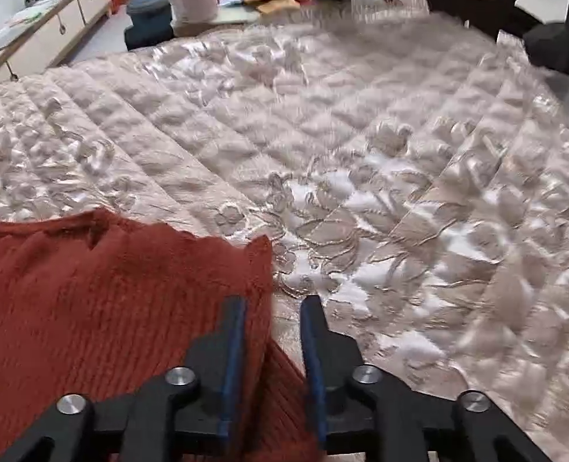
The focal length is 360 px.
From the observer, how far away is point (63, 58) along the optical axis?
1711 mm

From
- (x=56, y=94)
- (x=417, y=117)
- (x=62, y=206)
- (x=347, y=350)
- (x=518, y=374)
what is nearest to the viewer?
(x=347, y=350)

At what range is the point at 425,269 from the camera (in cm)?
16.9

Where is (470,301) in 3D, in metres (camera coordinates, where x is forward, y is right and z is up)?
(0.157, 0.092, -0.035)

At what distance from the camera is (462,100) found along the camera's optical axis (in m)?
0.244

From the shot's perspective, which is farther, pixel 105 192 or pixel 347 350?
pixel 105 192

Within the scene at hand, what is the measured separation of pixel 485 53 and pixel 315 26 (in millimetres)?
174

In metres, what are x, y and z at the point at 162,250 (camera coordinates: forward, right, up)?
(0.152, -0.054, -0.009)

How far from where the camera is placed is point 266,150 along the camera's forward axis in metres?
0.218

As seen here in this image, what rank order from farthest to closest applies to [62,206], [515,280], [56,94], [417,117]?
[56,94] → [417,117] → [62,206] → [515,280]

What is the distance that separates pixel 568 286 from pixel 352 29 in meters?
0.293

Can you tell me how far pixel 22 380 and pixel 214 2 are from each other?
47.37 inches

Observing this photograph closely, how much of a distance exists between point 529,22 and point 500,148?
58.04 inches

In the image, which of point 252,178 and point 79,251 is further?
point 252,178

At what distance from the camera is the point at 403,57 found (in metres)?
0.282

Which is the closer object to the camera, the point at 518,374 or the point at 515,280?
the point at 518,374

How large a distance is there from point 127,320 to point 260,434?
0.226ft

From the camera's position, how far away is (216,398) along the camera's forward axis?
0.071 metres

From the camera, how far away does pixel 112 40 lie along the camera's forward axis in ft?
6.463

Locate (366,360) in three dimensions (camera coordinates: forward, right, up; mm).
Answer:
(144, 36, -56)

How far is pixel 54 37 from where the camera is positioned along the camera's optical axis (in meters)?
1.565

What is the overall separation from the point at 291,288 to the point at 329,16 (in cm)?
29.6

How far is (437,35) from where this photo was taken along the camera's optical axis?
11.54 inches
